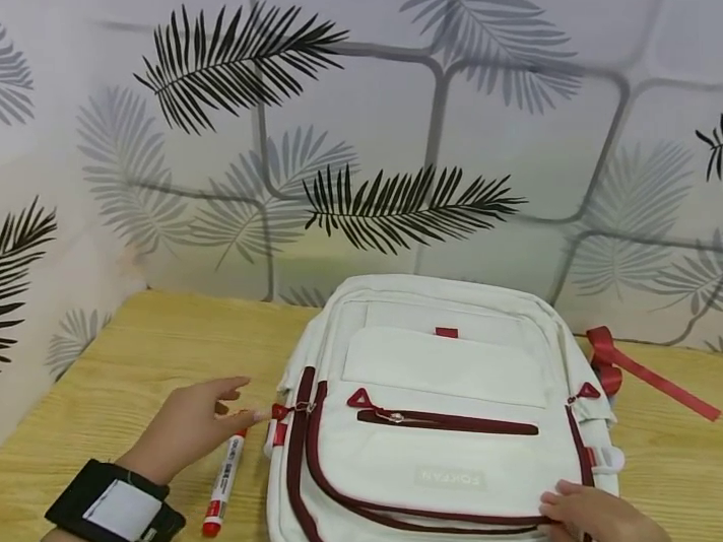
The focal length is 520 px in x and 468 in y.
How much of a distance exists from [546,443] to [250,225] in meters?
0.454

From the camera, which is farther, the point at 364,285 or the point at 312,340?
the point at 364,285

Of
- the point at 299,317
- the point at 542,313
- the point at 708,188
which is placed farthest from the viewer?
the point at 299,317

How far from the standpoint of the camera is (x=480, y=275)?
2.323ft

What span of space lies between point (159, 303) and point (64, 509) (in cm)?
41.4

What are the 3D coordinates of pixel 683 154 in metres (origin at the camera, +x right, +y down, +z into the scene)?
(0.346, -0.139, 0.539)

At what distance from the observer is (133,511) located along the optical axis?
385 millimetres

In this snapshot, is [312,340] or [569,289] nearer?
[312,340]

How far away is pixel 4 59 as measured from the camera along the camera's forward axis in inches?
18.10

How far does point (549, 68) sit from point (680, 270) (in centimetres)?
32.8

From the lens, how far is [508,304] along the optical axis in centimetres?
66.4

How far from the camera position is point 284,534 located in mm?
418

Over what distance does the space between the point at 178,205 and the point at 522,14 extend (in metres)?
0.464

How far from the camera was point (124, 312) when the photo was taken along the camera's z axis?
29.57 inches

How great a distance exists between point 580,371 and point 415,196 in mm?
297

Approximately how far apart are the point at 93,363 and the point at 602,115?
670mm

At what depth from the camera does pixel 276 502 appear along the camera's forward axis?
1.452 feet

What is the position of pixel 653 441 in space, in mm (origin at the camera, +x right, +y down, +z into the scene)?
(338, 219, 579)

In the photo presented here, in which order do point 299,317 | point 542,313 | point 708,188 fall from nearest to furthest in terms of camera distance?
1. point 708,188
2. point 542,313
3. point 299,317

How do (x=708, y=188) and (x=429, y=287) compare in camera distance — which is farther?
(x=429, y=287)

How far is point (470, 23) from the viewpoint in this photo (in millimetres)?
503

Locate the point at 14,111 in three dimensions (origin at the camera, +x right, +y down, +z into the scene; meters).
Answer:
(-0.298, -0.153, 0.481)

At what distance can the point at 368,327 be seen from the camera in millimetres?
592
